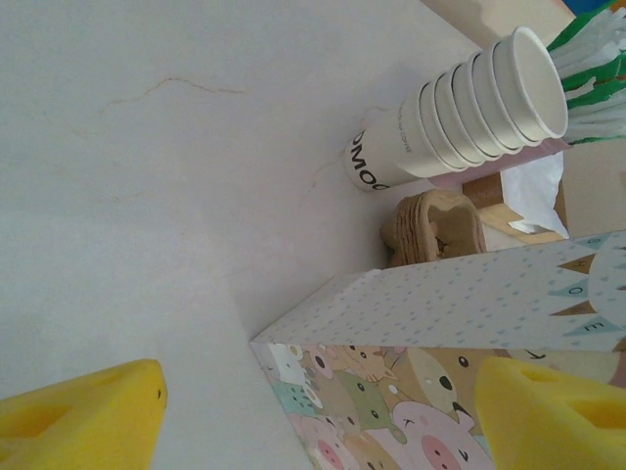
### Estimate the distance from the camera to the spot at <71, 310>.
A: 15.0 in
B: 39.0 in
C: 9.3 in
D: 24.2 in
C: 9.3 in

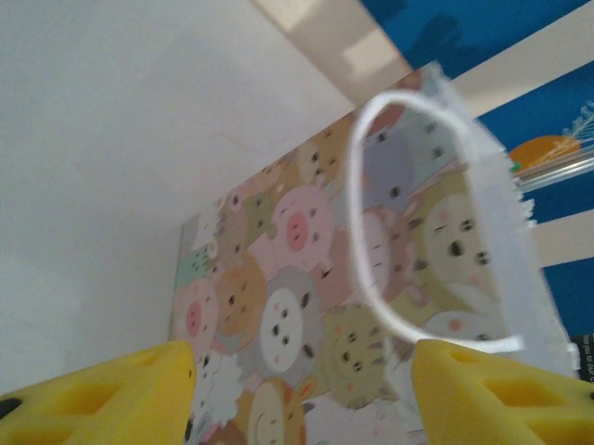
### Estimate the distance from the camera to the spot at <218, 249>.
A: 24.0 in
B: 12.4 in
B: 12.4 in

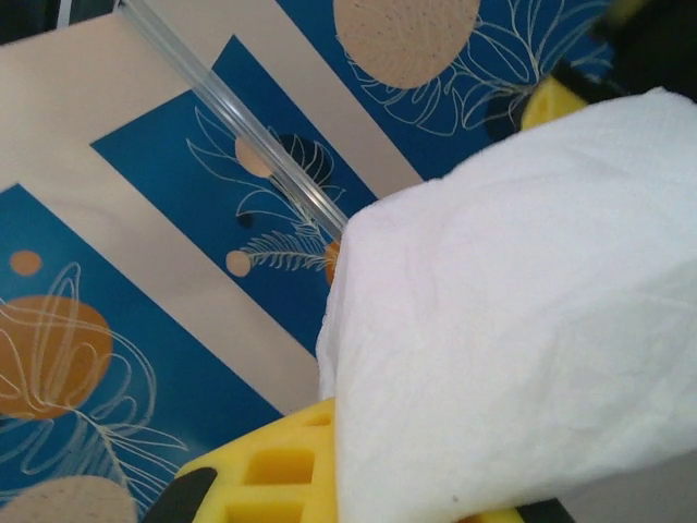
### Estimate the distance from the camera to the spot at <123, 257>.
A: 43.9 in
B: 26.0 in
B: 26.0 in

